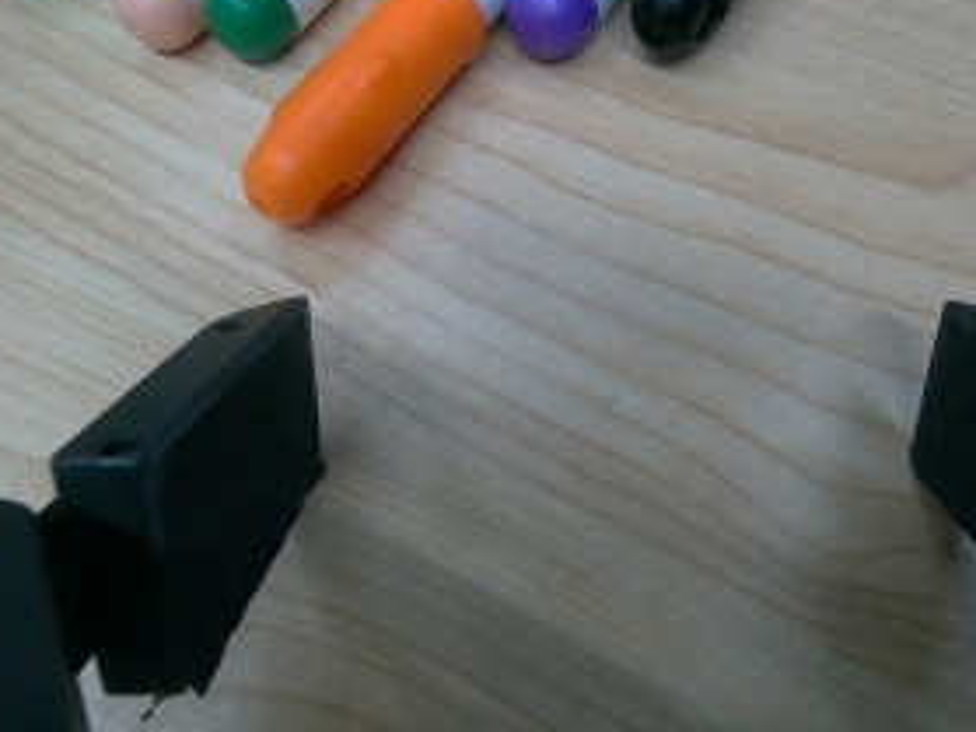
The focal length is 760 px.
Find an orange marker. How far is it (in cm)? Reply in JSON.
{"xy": [348, 110], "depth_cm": 11.2}
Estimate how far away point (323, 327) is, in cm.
11.2
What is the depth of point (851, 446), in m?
0.10
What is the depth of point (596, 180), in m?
0.12
